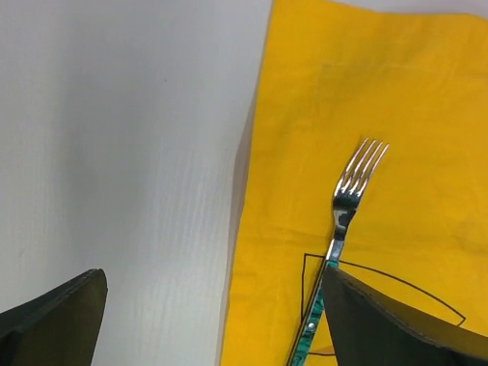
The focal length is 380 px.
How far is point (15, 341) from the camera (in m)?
0.084
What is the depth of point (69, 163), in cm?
27.7
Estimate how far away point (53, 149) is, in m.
0.274
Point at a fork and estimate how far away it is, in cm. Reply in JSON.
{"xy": [358, 171], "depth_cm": 30.1}
